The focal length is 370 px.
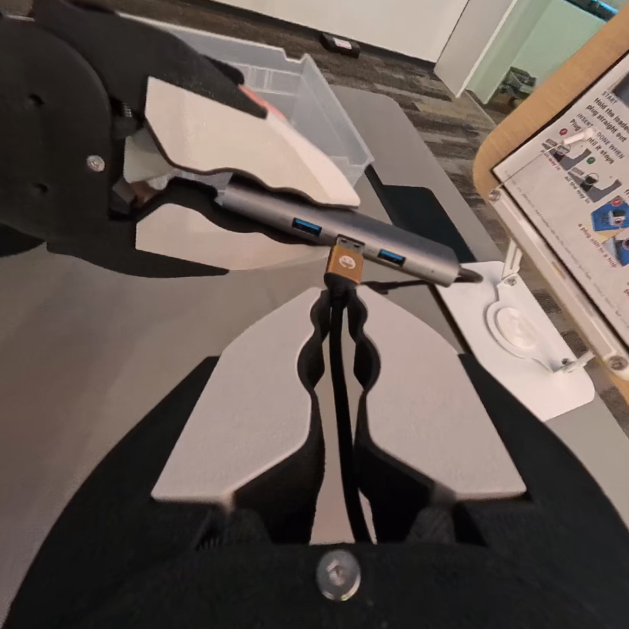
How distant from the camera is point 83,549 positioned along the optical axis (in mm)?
60

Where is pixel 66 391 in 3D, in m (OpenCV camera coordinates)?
(-0.178, 0.056, 0.288)

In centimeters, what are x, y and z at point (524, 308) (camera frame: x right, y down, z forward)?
(29.5, -0.8, 49.8)

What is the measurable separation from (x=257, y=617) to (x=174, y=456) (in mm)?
34

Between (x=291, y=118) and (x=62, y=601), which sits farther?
(x=291, y=118)

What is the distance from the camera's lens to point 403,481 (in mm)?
66

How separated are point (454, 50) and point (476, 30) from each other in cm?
22.0

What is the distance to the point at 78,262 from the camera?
0.349 metres

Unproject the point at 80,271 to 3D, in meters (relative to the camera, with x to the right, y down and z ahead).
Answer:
(-0.201, -0.037, 0.344)

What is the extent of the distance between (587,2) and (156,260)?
15.567 feet

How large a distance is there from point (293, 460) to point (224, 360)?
0.118 ft

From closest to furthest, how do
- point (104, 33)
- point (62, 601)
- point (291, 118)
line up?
1. point (62, 601)
2. point (104, 33)
3. point (291, 118)

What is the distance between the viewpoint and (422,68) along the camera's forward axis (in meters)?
3.136

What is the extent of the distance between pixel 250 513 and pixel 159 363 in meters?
0.282

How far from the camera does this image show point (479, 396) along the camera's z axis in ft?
0.265

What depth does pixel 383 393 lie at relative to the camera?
0.274 ft

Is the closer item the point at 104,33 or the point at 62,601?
the point at 62,601

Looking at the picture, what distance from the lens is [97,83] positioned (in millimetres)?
130

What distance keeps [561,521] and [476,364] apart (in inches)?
1.54

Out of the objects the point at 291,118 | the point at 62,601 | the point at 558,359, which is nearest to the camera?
the point at 62,601

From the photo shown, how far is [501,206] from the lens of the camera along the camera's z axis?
0.359 meters

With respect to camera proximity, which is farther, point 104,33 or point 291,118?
point 291,118

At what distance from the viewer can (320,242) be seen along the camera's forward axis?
0.169m
